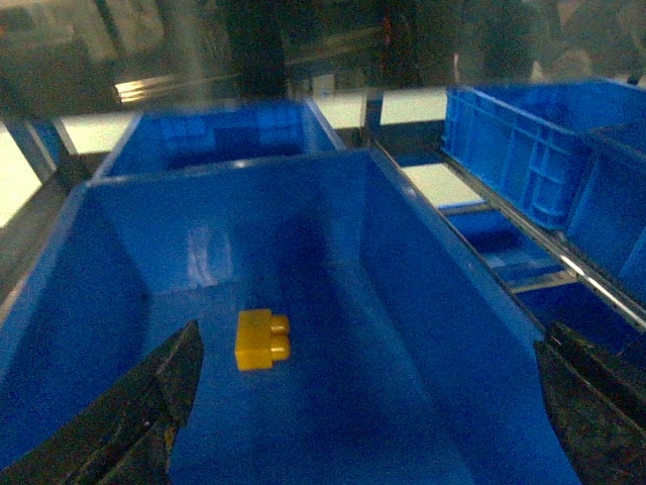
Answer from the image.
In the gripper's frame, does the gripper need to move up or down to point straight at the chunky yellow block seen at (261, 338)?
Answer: down
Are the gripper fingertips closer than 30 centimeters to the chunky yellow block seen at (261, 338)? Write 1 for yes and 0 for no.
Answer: 0
